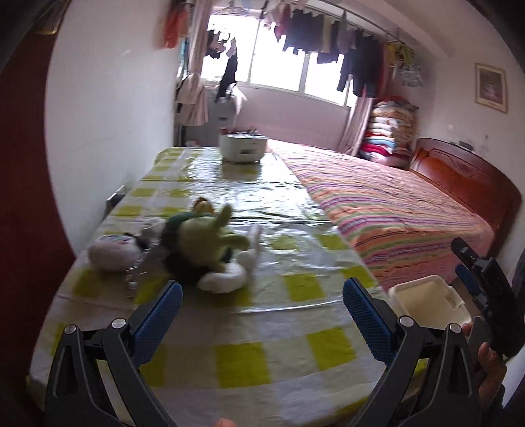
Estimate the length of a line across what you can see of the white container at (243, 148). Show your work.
Physical size ≈ 20.4 cm
Opposite edges: (218, 146), (266, 149)
Apparent size = sqrt((266 - 218)^2 + (149 - 146)^2) = 48 px
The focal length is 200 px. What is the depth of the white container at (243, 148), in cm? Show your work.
Distance = focal length * physical size / apparent size = 200 * 20.4 / 48 = 85.0 cm
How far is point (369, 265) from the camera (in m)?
0.48
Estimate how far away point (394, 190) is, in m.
0.93
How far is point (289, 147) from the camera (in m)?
1.37
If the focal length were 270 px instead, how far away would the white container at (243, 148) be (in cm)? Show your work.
Distance = focal length * physical size / apparent size = 270 * 20.4 / 48 = 114.8 cm
